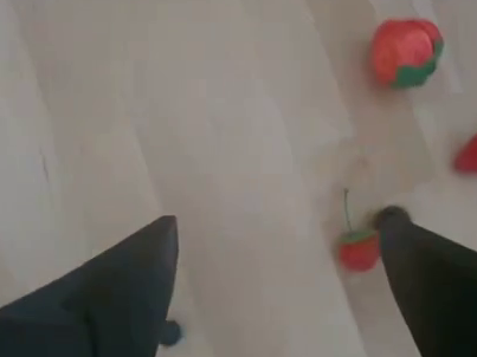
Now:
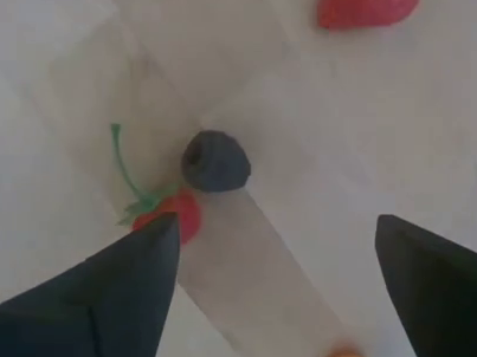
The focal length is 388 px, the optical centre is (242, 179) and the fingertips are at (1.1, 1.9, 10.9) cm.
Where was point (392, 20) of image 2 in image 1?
out of view
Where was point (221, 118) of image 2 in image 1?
[400, 201]
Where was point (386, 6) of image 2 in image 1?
out of view
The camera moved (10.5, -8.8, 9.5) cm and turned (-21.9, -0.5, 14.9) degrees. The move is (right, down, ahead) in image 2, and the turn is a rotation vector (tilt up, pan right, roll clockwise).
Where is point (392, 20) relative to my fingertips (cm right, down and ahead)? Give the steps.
Match in image 1: out of view, so can't triangulate
Depth ≈ 13.6 cm
Right of the camera = (x − centre x) × depth ÷ focal length = (392 − 242) × 13.6 ÷ 388 = 5.3 cm
Down from the camera = (y − centre y) × depth ÷ focal length = (20 − 179) × 13.6 ÷ 388 = -5.6 cm
From the fingertips = (right, down, depth) − fingertips = (5.3, -5.6, 13.6) − (1.1, 1.9, 10.9) = (4.2, -7.5, 2.7) cm
Between the fingers? no
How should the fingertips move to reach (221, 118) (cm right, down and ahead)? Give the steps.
Match in image 1: (400, 201)
Lens distortion: small
With the camera's turn undone = (400, 201) rotated by (21.9, 0.5, -14.9) degrees = (396, 3)
Parallax in x = 396 − 221 = 175 px
Pixels from centre = 396 − 242 = 154 px
Depth = (focal length × move right − pixels from centre × move ahead) ÷ parallax = (388 × 10.5 − 154 × 9.5) ÷ 175 = (4074 − 1463) ÷ 175 = 2611 ÷ 175 = 14.9 cm
Right of the camera = (x − centre x) × depth ÷ focal length = (221 − 242) × 14.9 ÷ 388 = -0.8 cm
Down from the camera = (y − centre y) × depth ÷ focal length = (118 − 179) × 14.9 ÷ 388 = -2.3 cm
From the fingertips = (right, down, depth) − fingertips = (-0.8, -2.3, 14.9) − (1.1, 1.9, 10.9) = (-1.9, -4.2, 4.0) cm
Between the fingers? no
